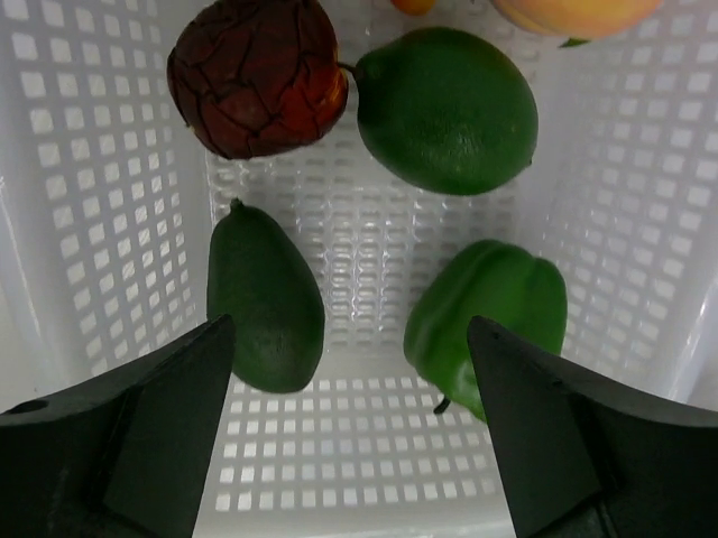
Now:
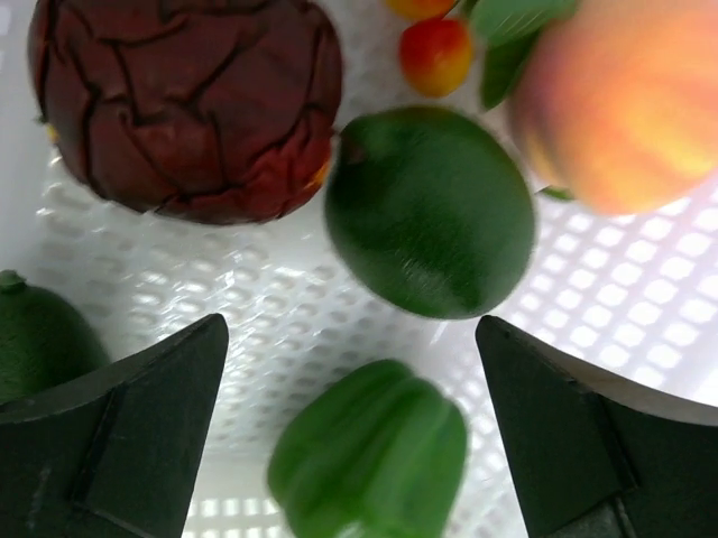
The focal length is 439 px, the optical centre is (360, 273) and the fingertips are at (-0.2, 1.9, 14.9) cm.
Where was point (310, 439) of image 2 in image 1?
[422, 312]
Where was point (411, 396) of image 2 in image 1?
[491, 260]
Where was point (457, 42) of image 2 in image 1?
out of view
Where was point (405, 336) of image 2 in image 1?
[496, 219]
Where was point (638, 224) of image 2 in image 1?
[664, 29]
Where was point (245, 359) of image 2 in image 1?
[365, 266]
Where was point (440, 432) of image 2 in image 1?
[526, 280]
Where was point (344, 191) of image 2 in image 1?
[367, 113]
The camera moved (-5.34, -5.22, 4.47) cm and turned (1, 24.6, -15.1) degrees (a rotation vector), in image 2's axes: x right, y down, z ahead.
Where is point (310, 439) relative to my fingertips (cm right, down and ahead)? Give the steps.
In image 1: (422, 312)
Lens distortion: small
Corrected for the turn = (422, 312) rotated by (-1, -24.6, 15.1) degrees = (217, 311)
Parallax in y = 311 − 439 = -128 px
Pixels from centre = 311 − 273 = 38 px
Depth = (focal length × move down − pixels from centre × move ahead) ÷ parallax = (439 × (-5.22) − 38 × 4.47) ÷ (-128) = (-2291.58 − 169.86) ÷ (-128) = -2461.44 ÷ (-128) = 19.2 cm
Right of the camera = (x − centre x) × depth ÷ focal length = (310 − 360) × 19.2 ÷ 439 = -2.2 cm
Down from the camera = (y − centre y) × depth ÷ focal length = (439 − 273) × 19.2 ÷ 439 = 7.3 cm
From the fingertips = (right, down, depth) − fingertips = (-2.2, 7.3, 19.2) − (-0.2, 1.9, 14.9) = (-2.0, 5.4, 4.3) cm
Would closing now pinch that exact spot? no
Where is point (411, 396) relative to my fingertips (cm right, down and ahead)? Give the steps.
In image 1: (491, 260)
Lens distortion: small
Corrected for the turn = (491, 260) rotated by (-1, -24.6, 15.1) degrees = (298, 277)
Parallax in y = 277 − 396 = -119 px
Pixels from centre = 277 − 273 = 4 px
Depth = (focal length × move down − pixels from centre × move ahead) ÷ parallax = (439 × (-5.22) − 4 × 4.47) ÷ (-119) = (-2291.58 − 17.88) ÷ (-119) = -2309.46 ÷ (-119) = 19.4 cm
Right of the camera = (x − centre x) × depth ÷ focal length = (411 − 360) × 19.4 ÷ 439 = 2.3 cm
Down from the camera = (y − centre y) × depth ÷ focal length = (396 − 273) × 19.4 ÷ 439 = 5.4 cm
From the fingertips = (right, down, depth) − fingertips = (2.3, 5.4, 19.4) − (-0.2, 1.9, 14.9) = (2.5, 3.5, 4.5) cm
Would closing now pinch that exact spot? no
